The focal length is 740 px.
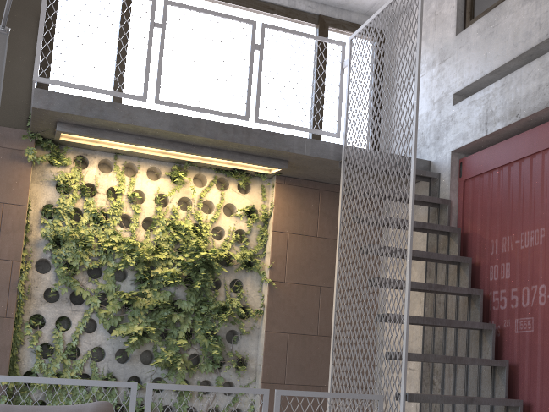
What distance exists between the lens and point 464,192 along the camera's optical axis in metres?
6.79

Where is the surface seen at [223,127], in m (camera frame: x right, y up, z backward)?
(-0.44, 0.68, -6.60)

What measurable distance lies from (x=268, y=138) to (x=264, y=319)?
1816mm

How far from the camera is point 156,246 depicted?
7.34 metres

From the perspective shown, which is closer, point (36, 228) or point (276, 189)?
point (36, 228)

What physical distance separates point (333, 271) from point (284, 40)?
2543mm

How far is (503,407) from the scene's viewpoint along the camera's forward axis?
5.58m

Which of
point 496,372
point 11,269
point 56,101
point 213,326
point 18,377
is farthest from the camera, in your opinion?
point 213,326

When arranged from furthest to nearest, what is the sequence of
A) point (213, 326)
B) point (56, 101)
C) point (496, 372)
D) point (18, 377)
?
point (213, 326)
point (56, 101)
point (496, 372)
point (18, 377)

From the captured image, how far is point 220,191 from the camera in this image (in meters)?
7.53

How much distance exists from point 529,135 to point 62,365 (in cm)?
453

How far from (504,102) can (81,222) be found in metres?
3.93

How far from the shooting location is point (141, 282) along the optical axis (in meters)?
7.11

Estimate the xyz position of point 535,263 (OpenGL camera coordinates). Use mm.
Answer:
(2032, -445, -5661)

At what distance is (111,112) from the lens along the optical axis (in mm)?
6301

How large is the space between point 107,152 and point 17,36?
128 centimetres

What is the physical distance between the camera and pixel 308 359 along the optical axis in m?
7.31

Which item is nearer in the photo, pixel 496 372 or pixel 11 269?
pixel 496 372

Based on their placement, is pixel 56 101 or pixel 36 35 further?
pixel 36 35

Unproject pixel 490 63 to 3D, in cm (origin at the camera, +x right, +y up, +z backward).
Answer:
(188, 123, -651)

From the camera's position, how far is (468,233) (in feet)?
21.7

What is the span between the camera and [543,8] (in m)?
5.89

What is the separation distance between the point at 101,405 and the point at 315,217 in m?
5.13
